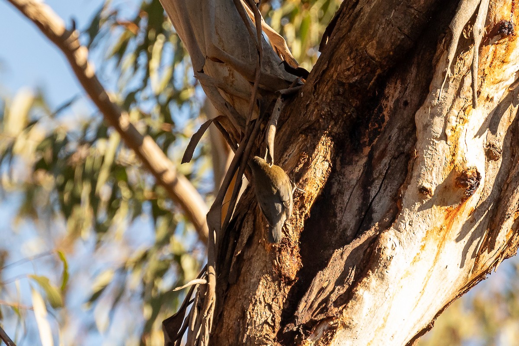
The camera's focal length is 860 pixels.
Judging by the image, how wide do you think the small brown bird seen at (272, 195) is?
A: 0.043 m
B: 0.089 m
A
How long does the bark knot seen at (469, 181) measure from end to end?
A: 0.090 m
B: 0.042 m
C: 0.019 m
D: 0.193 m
B
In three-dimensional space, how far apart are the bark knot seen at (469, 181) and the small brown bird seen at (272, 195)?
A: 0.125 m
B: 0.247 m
B
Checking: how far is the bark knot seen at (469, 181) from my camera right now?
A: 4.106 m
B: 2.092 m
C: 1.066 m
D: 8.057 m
C
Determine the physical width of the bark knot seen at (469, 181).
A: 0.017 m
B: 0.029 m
B
